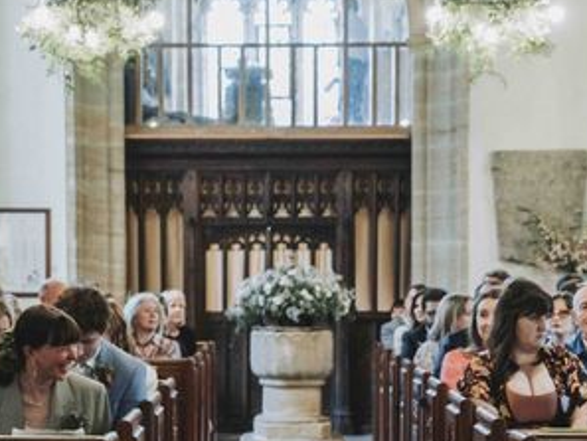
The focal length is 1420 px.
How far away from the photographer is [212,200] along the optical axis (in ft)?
41.0

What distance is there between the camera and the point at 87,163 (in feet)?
39.1

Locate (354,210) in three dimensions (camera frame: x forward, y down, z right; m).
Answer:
(12.48, -0.09, 0.54)

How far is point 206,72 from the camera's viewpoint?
1757 cm

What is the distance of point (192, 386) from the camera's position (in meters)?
7.54

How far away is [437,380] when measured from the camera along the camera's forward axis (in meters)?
5.71

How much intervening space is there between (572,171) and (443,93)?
1247mm

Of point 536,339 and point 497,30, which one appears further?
point 497,30

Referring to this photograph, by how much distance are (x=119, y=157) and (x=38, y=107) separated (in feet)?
2.60

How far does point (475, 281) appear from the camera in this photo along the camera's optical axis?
38.6 ft

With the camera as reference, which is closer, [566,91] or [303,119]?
[566,91]

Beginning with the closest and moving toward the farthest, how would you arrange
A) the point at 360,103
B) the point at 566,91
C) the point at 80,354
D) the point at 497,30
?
the point at 80,354 < the point at 497,30 < the point at 566,91 < the point at 360,103

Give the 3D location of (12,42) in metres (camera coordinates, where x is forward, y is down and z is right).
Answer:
(11.88, -1.48, -2.34)

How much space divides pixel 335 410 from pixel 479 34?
3909 millimetres

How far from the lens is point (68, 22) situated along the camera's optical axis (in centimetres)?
983

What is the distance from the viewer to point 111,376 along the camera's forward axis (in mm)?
5329

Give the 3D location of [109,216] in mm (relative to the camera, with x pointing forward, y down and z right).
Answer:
(12014, -33, -1557)

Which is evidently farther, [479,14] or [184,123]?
[184,123]

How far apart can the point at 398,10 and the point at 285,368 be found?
7.83 meters

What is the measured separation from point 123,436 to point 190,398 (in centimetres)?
340

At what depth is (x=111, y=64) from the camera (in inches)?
464

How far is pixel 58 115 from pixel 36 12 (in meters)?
1.98

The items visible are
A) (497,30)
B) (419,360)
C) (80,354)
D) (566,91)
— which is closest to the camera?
(80,354)
